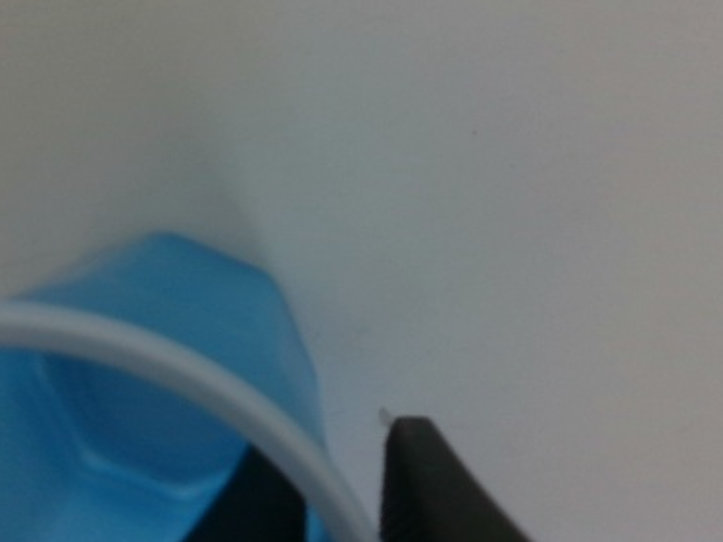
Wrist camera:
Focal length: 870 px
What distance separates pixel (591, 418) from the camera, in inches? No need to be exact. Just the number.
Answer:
7
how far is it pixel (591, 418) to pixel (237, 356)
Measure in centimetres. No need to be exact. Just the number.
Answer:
7
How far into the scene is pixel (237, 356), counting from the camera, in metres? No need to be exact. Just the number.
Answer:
0.16
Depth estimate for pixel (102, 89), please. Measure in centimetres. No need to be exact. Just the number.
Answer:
15
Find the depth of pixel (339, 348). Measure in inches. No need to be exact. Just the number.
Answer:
6
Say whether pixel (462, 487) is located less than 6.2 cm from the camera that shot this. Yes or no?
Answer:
no
